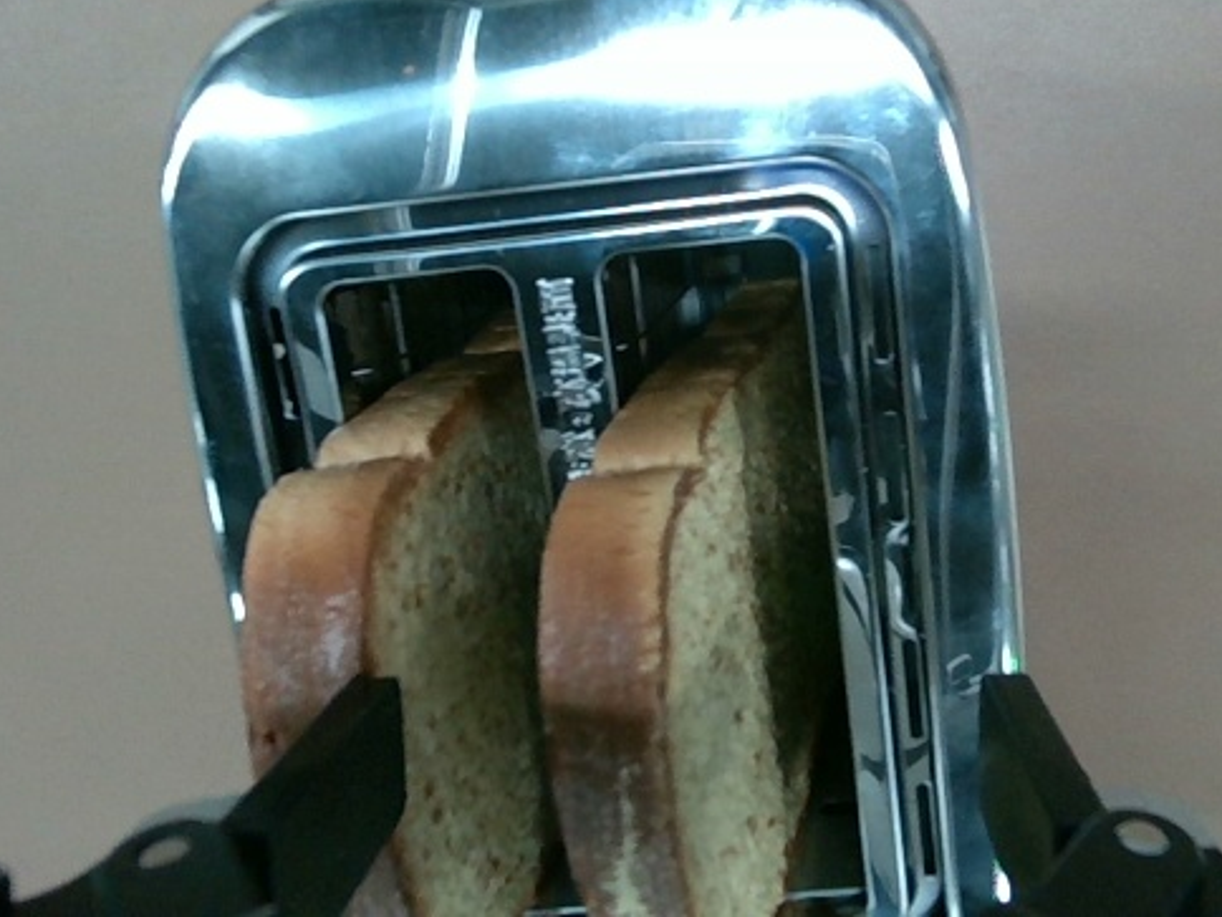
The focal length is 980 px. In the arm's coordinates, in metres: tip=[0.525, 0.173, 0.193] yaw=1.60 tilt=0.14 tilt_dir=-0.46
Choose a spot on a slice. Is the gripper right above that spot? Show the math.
Slice: at (688, 607)
Going straight down, the gripper lands at: (693, 691)
Gap right in the image ≈ 0.002 m
Gap up in the image ≈ 0.021 m
Image right, in the arm's axes = (cos(yaw), sin(yaw)) = (cos(1.60), sin(1.60)) = (-0.029, 1.000)
Image up, in the arm's axes = (-sin(yaw), cos(yaw)) = (-1.000, -0.029)
Move = gap right × image right + gap up × image up = 0.002 × (-0.029, 1.000) + 0.021 × (-1.000, -0.029) = (-0.021, 0.001) m
New position = tip + move = (0.525, 0.173) + (-0.021, 0.001) = (0.504, 0.174) m
Distance to move = √((-0.021)² + 0.001²) = 0.021 m
Lined up (within 0.02 m)? 0.021 ≥ 0.02, so no
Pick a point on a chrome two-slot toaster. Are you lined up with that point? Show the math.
Chrome two-slot toaster: at (576, 135)
Going straight down, the gripper lands at: (693, 691)
Gap right in the image ≈ -0.018 m
Gap up in the image ≈ 0.092 m
Image right, in the arm's axes = (cos(yaw), sin(yaw)) = (cos(1.60), sin(1.60)) = (-0.029, 1.000)
Image up, in the arm's axes = (-sin(yaw), cos(yaw)) = (-1.000, -0.029)
Move = gap right × image right + gap up × image up = -0.018 × (-0.029, 1.000) + 0.092 × (-1.000, -0.029) = (-0.091, -0.021) m
New position = tip + move = (0.525, 0.173) + (-0.091, -0.021) = (0.434, 0.152) m
Distance to move = √((-0.091)² + (-0.021)²) = 0.093 m
Lined up (within 0.02 m)? 0.093 ≥ 0.02, so no
